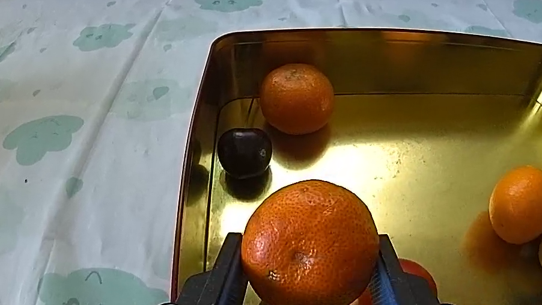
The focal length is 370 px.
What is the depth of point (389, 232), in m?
0.172
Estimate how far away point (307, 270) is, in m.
0.094
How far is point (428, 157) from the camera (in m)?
0.205
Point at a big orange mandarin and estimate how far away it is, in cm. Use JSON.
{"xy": [309, 245], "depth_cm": 9.6}
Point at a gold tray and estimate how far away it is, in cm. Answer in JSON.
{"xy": [435, 115], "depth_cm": 22.8}
